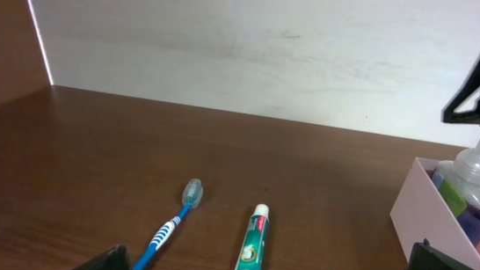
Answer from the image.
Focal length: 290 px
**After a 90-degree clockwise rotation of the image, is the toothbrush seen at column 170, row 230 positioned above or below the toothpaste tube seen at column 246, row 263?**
above

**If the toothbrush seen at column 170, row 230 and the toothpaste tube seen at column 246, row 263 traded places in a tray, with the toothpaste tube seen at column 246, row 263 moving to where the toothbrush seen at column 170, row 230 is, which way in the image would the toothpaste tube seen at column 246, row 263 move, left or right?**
left

